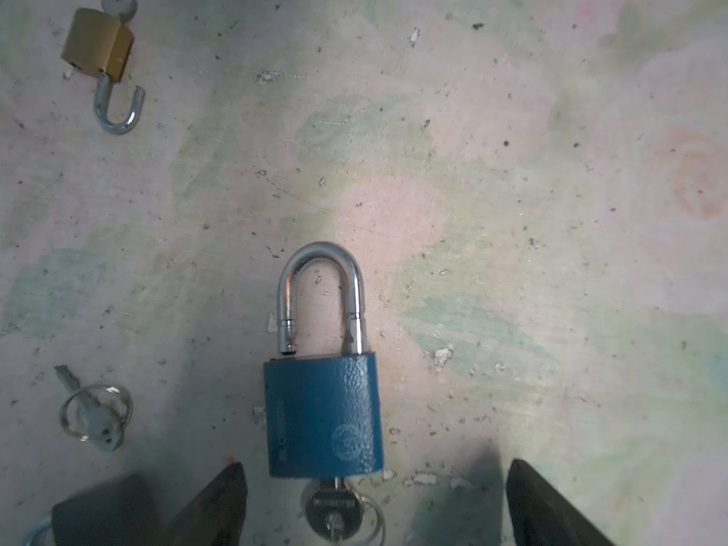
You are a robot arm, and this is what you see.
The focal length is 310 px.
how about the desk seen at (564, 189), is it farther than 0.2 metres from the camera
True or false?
False
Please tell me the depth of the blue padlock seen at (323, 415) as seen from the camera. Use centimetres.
9.3 centimetres
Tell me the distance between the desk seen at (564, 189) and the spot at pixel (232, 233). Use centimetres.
12.2 centimetres
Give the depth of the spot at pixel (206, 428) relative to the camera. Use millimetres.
113 millimetres
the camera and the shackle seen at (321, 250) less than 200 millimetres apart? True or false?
True
